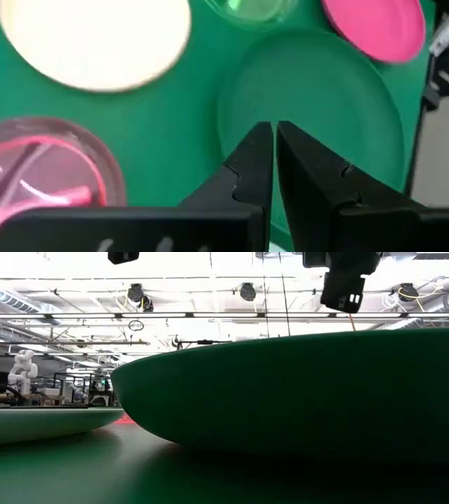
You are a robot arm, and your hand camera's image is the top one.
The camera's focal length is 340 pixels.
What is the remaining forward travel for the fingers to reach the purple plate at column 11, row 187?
0.140 m.
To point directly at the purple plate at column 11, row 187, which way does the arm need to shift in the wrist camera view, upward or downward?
Down.
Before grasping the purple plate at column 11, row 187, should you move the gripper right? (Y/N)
N.
